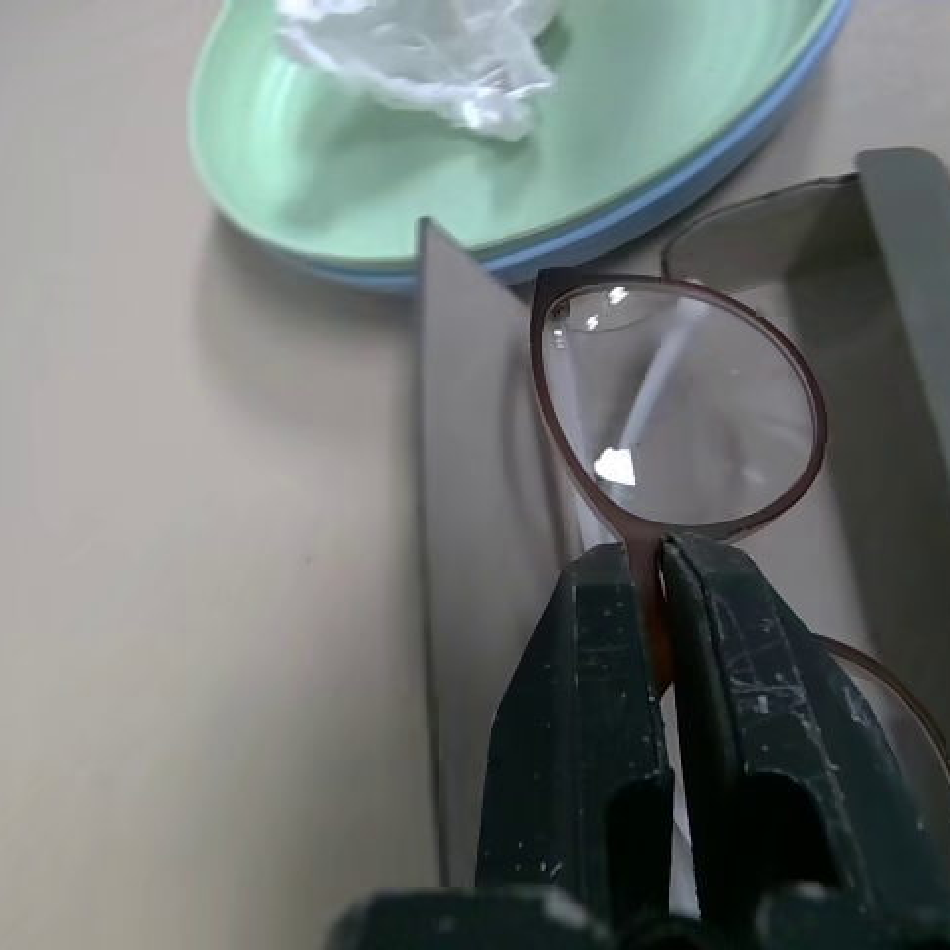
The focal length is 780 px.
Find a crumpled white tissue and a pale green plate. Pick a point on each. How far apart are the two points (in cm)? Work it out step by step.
Crumpled white tissue: at (430, 48), depth ≈ 21.7 cm
Pale green plate: at (586, 139), depth ≈ 20.6 cm
Offset across the image ≈ 5.4 cm
Depth offset = 21.7 - 20.6 = 1.1 cm
Distance = √(offset across the image² + depth offset²) = √(5.4² + 1.1²) = 5.5 cm
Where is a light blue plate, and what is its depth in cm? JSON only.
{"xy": [774, 101], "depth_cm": 17.3}
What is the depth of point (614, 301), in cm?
13.5
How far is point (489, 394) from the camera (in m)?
0.149
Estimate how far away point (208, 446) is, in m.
0.221
